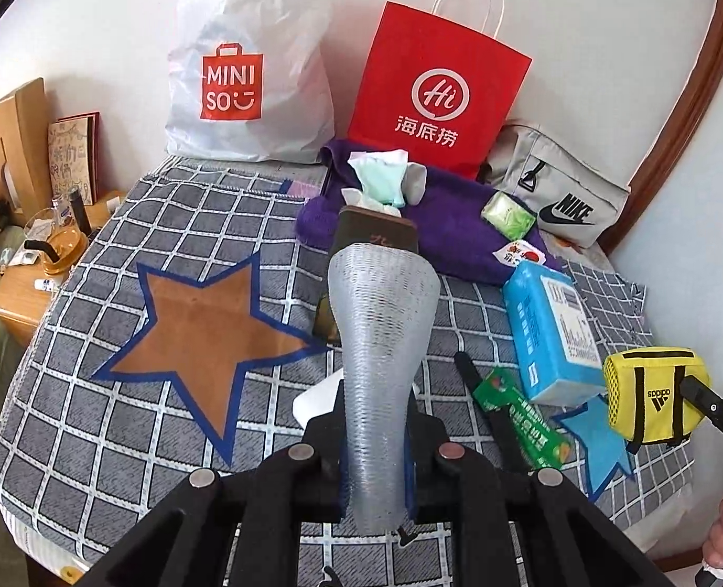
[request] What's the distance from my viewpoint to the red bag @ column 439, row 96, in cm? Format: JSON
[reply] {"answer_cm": 39.6}
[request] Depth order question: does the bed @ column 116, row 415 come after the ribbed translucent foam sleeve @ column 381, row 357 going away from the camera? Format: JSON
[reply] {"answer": true}
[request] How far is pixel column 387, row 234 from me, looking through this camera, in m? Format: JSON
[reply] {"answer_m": 0.288}
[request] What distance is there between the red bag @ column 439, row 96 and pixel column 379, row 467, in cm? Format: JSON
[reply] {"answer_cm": 47.2}
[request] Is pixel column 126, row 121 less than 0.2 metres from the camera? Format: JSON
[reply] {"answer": false}
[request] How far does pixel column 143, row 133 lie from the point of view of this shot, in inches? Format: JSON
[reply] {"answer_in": 19.7}
